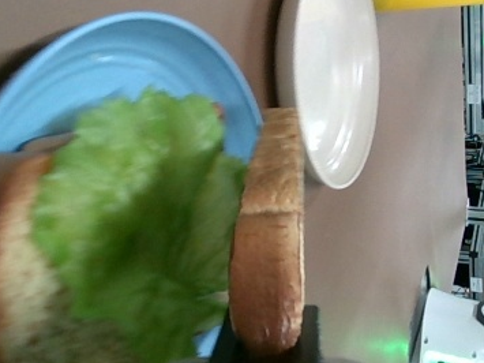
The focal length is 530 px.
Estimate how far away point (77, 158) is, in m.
0.186
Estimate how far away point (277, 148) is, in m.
0.183
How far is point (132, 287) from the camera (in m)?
0.198
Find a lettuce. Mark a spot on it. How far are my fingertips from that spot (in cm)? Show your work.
Where the fingertips would meet: pixel (271, 335), depth ≈ 16.4 cm
Lettuce: pixel (138, 201), depth ≈ 19.8 cm
Ahead = object depth − fingertip depth = 19.8 − 16.4 = 3.4 cm
Right of the fingertips ≈ -5.2 cm
Down from the fingertips ≈ -3.8 cm
Total distance = √(ahead² + right² + down²) = √(3.4² + (-5.2)² + (-3.8)²) = 7.3 cm
